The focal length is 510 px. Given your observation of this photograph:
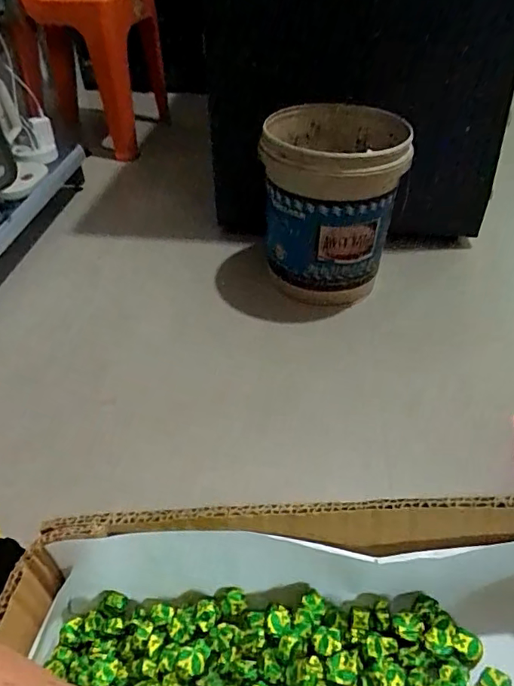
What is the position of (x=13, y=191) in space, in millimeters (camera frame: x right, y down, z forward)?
(-561, -349, 1170)

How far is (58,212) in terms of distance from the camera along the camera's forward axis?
4.679 ft

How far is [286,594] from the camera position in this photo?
0.805 feet

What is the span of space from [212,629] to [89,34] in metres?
1.493

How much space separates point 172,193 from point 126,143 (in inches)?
9.24

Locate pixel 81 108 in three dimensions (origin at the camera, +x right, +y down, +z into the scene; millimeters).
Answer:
(-680, -911, 1968)

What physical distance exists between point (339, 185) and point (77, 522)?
75.8 cm

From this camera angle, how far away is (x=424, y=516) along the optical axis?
0.727 feet

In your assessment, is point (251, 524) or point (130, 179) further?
point (130, 179)

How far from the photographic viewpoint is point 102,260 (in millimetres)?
1251

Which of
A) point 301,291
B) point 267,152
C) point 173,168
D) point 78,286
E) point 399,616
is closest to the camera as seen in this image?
point 399,616

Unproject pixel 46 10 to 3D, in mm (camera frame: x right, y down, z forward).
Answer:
(-564, -890, 1357)

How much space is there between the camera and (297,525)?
0.756 ft

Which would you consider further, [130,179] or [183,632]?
[130,179]

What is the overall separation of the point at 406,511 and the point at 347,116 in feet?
2.825

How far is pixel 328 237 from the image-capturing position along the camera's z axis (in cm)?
91.2

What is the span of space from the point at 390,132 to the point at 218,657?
0.897 meters

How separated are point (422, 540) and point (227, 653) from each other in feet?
0.335

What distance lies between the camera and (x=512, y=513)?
0.702ft

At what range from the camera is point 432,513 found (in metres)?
0.220

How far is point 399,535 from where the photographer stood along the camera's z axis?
8.96 inches

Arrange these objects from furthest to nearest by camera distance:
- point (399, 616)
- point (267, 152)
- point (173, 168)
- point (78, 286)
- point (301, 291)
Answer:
point (173, 168) → point (78, 286) → point (301, 291) → point (267, 152) → point (399, 616)
